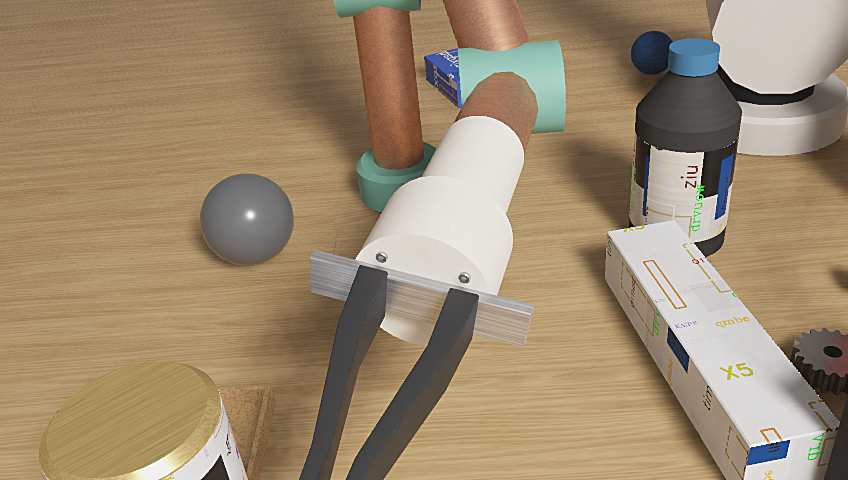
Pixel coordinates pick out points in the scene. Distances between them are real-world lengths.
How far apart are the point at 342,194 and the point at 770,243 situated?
1.080 feet

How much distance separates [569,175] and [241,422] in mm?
339

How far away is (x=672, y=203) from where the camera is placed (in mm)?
518

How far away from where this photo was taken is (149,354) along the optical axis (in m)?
0.511

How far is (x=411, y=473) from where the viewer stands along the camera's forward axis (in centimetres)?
41.2

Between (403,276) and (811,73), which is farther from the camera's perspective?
(811,73)

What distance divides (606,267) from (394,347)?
150 millimetres

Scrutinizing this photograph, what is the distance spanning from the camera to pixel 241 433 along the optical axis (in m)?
0.442

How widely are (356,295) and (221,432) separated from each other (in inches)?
2.80

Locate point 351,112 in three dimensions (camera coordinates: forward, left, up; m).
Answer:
(0.794, 0.073, 0.128)

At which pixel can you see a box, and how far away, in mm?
[719, 359], 405 mm

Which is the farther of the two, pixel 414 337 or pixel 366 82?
pixel 366 82

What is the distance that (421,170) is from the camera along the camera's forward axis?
60.8 centimetres

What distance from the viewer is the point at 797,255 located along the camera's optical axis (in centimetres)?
53.4

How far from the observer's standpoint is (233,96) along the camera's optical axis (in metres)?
0.858

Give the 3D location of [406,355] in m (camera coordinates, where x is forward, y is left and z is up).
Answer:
(0.487, 0.011, -0.071)

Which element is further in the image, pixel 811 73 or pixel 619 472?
pixel 811 73

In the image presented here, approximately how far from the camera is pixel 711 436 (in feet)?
1.308

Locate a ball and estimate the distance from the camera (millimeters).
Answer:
[246,219], 542 millimeters
